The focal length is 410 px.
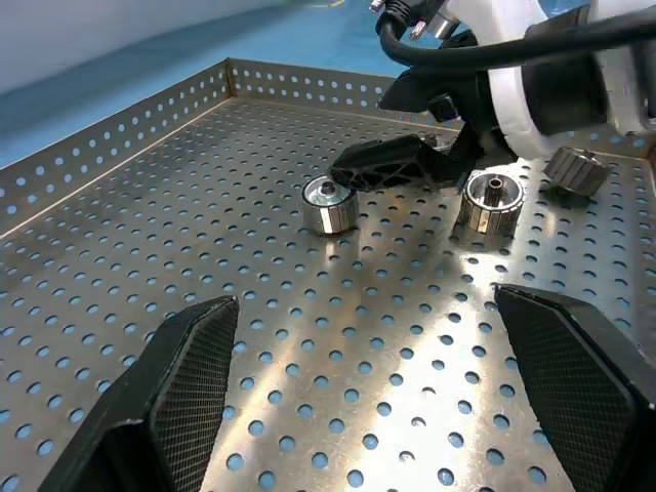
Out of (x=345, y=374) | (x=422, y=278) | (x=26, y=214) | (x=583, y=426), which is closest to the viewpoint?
(x=583, y=426)

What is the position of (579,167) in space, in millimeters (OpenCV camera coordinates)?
(175, -56, 275)

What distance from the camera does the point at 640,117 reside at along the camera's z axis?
15.5 cm

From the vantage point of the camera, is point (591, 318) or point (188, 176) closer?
point (591, 318)

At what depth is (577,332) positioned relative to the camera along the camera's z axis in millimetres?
72

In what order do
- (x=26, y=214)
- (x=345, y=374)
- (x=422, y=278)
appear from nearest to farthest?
(x=345, y=374), (x=422, y=278), (x=26, y=214)

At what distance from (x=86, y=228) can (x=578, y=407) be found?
325 millimetres

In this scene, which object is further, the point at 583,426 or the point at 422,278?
the point at 422,278

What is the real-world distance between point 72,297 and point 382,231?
205 millimetres

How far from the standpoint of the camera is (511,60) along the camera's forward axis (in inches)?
5.37

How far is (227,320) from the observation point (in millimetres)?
96

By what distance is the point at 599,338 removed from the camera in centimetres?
6.9

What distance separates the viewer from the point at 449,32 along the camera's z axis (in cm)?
19.3

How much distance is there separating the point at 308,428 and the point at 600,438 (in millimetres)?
137

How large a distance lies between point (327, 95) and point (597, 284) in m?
0.30

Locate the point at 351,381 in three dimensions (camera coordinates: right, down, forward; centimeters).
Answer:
(1.2, 6.5, 19.6)

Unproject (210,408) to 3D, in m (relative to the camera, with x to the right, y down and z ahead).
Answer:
(-0.024, 0.032, 0.081)

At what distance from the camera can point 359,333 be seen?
0.22m

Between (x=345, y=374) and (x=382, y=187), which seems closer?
(x=345, y=374)

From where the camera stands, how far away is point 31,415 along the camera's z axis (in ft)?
0.64

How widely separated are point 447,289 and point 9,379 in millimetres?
245

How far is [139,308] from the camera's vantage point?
9.52 inches

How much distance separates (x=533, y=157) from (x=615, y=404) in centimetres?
15.7
